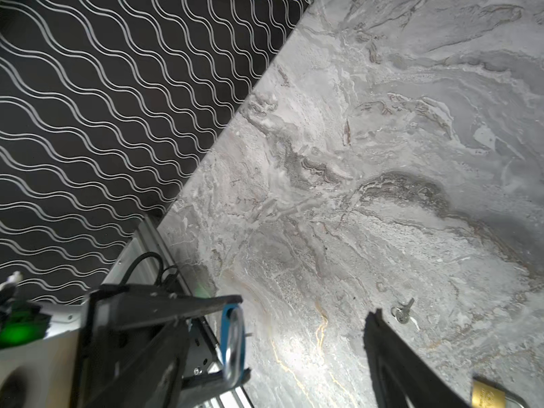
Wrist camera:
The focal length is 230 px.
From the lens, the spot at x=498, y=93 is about 12 inches away.
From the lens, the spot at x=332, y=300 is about 13 inches away.
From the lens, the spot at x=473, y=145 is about 12 inches away.
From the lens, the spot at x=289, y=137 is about 18 inches away.
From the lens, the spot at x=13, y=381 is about 4 inches away.
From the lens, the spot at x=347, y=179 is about 15 inches away.
